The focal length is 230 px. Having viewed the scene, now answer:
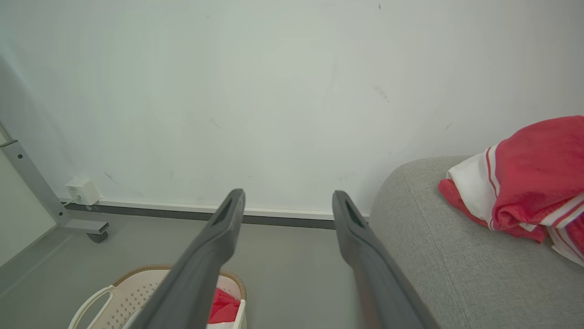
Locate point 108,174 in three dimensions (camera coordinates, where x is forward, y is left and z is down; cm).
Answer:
(78.6, 65.0, -2.1)

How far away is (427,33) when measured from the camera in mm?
420

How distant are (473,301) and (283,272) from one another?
47.5 cm

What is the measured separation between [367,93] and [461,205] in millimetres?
320

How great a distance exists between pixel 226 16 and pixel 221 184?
0.448m

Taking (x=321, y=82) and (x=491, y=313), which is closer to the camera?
(x=491, y=313)

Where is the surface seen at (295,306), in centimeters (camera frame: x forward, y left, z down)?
(53.2, -1.2, 30.4)

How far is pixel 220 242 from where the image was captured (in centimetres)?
8.0

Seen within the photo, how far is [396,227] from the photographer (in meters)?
0.346

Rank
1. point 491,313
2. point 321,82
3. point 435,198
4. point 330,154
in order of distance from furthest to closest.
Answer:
point 330,154
point 321,82
point 435,198
point 491,313

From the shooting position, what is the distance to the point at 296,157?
2.027ft

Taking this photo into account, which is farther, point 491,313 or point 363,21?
point 363,21

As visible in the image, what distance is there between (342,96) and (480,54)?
0.908 feet

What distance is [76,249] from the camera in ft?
2.452

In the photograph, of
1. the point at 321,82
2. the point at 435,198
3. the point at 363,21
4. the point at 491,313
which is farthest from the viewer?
the point at 321,82

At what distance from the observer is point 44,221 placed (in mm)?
694

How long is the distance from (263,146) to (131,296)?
1.527ft

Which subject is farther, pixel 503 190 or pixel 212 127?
pixel 212 127

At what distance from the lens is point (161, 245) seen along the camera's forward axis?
73.4 centimetres

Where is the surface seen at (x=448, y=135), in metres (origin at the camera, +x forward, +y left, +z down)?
(0.515, -0.371, -0.104)

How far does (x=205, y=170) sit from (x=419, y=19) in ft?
2.123

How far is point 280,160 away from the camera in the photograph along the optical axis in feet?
2.073

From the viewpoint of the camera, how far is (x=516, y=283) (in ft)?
0.642
